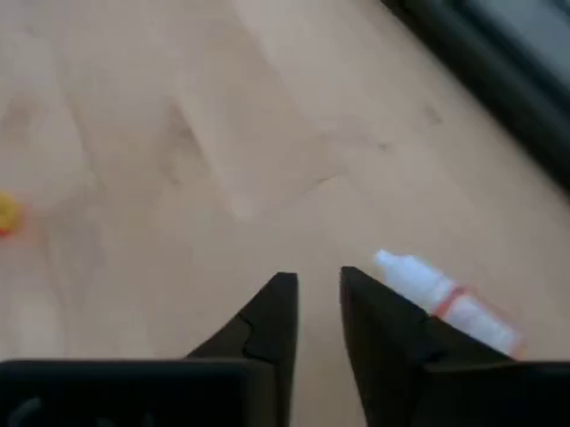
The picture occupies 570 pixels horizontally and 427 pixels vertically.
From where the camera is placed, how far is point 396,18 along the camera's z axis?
18.2cm

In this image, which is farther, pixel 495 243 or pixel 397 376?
pixel 495 243

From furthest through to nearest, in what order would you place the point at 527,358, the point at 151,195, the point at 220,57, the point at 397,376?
the point at 220,57
the point at 151,195
the point at 527,358
the point at 397,376

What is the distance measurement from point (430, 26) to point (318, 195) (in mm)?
92

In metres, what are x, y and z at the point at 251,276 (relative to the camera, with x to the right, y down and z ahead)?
(-0.012, 0.023, 0.139)

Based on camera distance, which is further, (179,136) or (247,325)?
(179,136)

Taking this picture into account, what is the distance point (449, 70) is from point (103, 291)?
0.168m

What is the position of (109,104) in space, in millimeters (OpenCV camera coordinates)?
(-82, -51, 178)

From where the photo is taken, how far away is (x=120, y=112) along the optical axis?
176mm

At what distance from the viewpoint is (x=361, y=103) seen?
0.540 feet

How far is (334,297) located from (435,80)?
0.104m

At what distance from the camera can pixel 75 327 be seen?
5.43 inches

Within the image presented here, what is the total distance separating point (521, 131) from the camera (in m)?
0.147

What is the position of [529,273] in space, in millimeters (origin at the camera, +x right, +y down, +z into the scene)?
(83, 20, 130)

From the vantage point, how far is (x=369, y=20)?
183mm

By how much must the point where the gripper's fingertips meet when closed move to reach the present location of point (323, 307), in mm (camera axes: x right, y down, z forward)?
(4, 13, 23)

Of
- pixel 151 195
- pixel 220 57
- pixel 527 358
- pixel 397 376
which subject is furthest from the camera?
pixel 220 57

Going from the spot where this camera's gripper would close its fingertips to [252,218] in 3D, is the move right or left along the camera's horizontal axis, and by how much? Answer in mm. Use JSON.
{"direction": "left", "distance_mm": 22}

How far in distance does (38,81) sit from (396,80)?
0.566 feet

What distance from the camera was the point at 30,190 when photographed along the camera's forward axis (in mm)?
163

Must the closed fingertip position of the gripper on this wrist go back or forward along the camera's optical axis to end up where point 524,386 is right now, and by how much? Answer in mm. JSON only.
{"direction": "back", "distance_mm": 71}

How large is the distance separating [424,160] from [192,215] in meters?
0.093

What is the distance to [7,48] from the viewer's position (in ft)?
0.658

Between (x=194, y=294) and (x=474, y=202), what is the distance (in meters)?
0.108

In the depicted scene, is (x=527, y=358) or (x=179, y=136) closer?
(x=527, y=358)

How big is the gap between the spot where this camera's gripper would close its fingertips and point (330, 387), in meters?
0.039

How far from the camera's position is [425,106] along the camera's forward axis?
6.32 inches
